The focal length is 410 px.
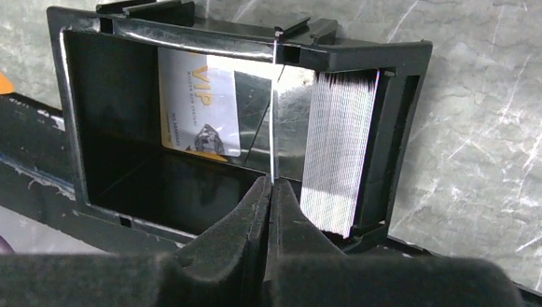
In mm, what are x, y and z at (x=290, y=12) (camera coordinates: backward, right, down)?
(-233, 12, -82)

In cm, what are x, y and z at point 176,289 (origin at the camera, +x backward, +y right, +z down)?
(-3.9, -0.9, 1.3)

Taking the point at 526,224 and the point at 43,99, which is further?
the point at 43,99

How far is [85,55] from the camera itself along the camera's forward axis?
0.212 meters

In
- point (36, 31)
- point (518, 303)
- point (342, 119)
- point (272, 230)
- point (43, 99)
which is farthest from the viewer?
point (43, 99)

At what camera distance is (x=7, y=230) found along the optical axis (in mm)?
417

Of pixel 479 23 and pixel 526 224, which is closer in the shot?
pixel 479 23

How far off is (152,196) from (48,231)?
0.665 ft

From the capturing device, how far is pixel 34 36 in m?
0.303

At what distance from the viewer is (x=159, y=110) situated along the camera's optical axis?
28.9 cm

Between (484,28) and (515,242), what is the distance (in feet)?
0.444

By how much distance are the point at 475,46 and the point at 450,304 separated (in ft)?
0.699

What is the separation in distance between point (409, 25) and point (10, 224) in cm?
41.0

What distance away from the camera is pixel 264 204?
4.51 inches

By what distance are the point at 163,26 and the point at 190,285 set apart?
0.156 metres

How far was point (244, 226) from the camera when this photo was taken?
0.319 feet

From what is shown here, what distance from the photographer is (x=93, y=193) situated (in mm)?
243

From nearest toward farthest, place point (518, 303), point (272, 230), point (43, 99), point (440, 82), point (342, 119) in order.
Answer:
point (518, 303)
point (272, 230)
point (342, 119)
point (440, 82)
point (43, 99)

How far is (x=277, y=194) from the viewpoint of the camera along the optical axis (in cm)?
12.4

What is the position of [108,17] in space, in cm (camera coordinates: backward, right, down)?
(-18.3, -7.3, -6.2)

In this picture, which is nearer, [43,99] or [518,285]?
[518,285]

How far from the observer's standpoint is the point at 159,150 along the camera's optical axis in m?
0.297
